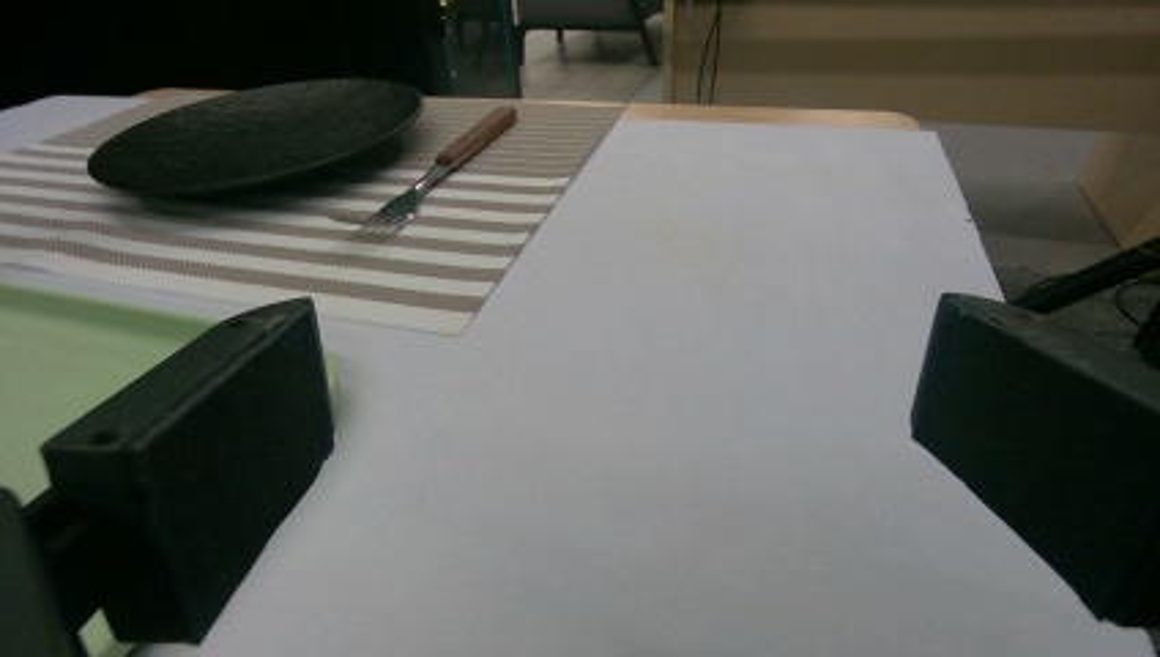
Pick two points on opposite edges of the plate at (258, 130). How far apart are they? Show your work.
True span ≈ 20.5 cm
Edge pixels: (87, 166), (422, 110)
Apparent span = √((422 − 87)² + (166 − 110)²) = 340 px
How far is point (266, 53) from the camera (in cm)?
128.5
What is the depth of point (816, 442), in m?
0.181
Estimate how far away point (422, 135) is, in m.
0.430
